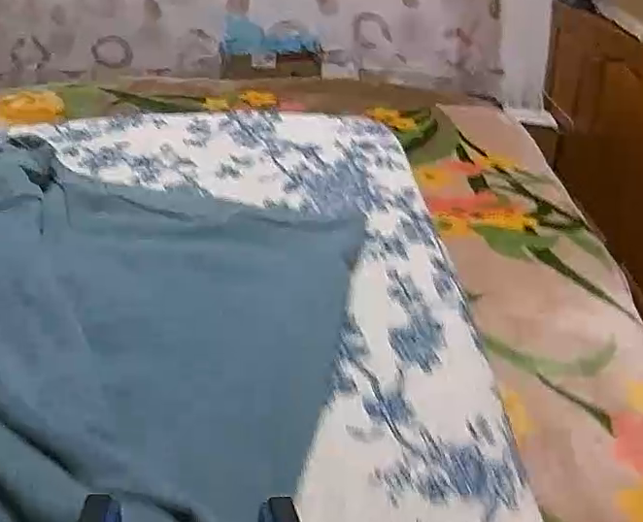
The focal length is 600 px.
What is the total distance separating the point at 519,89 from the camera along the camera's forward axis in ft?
7.010

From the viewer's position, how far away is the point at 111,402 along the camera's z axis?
0.210 m

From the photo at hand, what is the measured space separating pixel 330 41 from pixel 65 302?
6.436 feet

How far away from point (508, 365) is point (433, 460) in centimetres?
48.5

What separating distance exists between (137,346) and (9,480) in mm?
84

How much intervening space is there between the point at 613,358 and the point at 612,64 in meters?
1.298

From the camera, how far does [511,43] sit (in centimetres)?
205.6

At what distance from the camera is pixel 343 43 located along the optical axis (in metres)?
2.049

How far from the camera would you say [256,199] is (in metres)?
0.361

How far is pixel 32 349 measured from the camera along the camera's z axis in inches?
8.76

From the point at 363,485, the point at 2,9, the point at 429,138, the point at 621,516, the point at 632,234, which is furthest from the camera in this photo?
the point at 2,9

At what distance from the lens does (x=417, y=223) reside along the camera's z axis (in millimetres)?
340

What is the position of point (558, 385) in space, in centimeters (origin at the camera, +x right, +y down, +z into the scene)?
(26.5, 12.4, 63.2)

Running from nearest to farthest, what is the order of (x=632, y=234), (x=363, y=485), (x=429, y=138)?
1. (x=363, y=485)
2. (x=429, y=138)
3. (x=632, y=234)

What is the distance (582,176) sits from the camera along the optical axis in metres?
1.867

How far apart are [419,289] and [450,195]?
74.4 centimetres

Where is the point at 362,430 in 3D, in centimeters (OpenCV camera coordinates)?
(1.6, 5.9, 21.1)

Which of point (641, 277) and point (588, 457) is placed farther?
point (641, 277)

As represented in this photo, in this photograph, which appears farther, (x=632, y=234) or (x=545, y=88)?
(x=545, y=88)

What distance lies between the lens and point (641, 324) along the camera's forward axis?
0.767 m

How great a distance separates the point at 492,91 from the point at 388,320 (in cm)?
205.2

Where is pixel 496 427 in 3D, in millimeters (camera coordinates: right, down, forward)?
(67, 59, 217)

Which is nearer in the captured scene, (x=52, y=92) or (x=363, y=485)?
(x=363, y=485)
